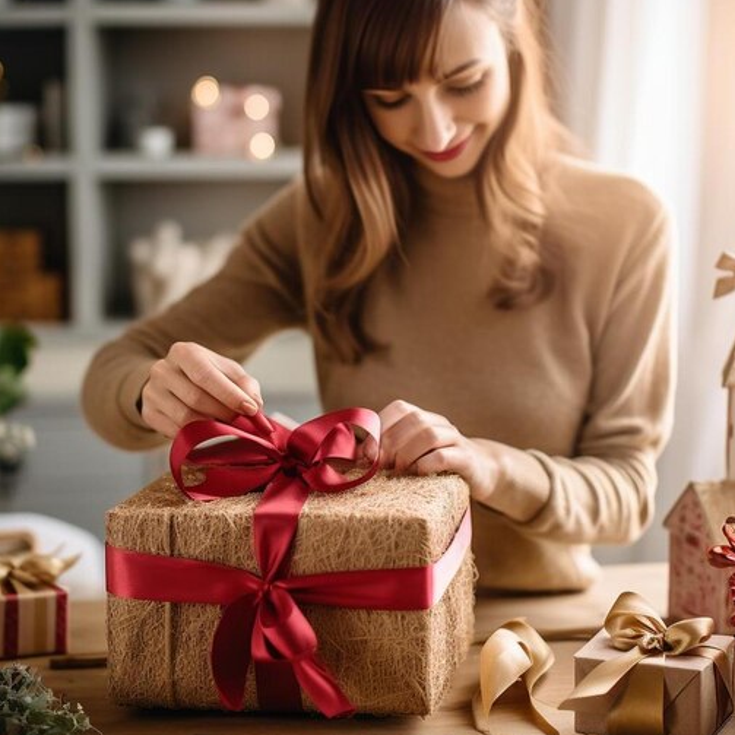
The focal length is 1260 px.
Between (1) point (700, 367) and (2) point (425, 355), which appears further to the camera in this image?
(1) point (700, 367)

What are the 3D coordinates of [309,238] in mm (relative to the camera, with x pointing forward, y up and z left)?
(1593, 162, 74)

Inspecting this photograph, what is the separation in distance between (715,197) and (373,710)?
1.53 m

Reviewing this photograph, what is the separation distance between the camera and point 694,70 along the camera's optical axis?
2299 millimetres

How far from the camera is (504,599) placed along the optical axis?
1331mm

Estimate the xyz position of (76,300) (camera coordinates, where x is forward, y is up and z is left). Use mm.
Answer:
(3444, 184, 796)

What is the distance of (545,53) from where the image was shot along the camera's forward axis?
1.53 metres

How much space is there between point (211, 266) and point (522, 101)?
2.04m

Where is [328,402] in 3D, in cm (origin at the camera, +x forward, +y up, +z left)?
(159, -4, 5)

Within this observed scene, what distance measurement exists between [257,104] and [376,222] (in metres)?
2.05

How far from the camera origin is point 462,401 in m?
1.48

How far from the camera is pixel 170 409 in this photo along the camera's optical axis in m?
1.20

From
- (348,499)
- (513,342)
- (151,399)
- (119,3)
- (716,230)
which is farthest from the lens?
(119,3)

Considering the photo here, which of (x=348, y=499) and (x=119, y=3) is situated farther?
(x=119, y=3)

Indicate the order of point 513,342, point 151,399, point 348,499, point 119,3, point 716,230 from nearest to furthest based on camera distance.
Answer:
point 348,499, point 151,399, point 513,342, point 716,230, point 119,3

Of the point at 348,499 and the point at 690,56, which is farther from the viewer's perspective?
the point at 690,56

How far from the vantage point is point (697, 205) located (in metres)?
2.31

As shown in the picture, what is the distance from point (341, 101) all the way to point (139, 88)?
2.35m

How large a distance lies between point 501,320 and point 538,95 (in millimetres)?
265

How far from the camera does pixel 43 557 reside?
3.95 feet

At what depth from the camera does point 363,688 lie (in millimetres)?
973

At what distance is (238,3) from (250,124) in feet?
1.06

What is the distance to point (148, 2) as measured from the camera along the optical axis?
3.43 m
